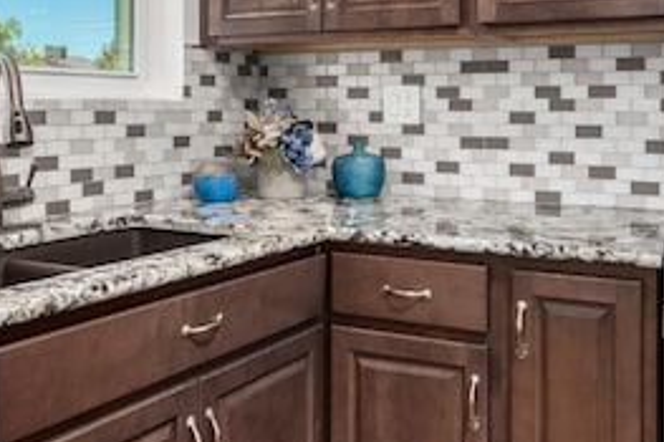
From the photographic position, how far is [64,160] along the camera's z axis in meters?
2.21

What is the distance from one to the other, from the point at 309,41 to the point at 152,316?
4.03 feet

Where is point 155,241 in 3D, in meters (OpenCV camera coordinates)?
(-0.45, 0.05, 2.21)

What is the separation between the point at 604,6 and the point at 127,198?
1.38m

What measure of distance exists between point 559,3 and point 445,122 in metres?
0.64

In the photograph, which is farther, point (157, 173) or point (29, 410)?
point (157, 173)

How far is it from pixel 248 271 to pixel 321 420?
492mm

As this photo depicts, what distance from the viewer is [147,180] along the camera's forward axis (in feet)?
8.12

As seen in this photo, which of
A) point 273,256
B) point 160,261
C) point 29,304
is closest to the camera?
point 29,304

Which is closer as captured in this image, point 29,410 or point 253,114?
point 29,410

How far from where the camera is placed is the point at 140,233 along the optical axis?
87.4 inches

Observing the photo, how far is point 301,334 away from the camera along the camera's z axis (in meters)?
1.99

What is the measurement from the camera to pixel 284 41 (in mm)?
2507

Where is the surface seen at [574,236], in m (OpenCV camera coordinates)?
(0.55, 0.03, 1.90)

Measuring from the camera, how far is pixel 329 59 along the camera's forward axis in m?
2.78

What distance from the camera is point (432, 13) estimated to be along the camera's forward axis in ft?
7.28

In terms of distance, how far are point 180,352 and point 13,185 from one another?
0.72 meters

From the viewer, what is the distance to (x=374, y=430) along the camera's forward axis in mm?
2056

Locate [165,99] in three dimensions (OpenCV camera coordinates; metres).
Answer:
(-0.50, -0.37, 2.54)

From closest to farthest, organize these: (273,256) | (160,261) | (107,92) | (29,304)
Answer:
1. (29,304)
2. (160,261)
3. (273,256)
4. (107,92)

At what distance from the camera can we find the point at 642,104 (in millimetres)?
2292

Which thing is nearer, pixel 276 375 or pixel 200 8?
pixel 276 375

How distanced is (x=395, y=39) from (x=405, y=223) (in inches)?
24.3
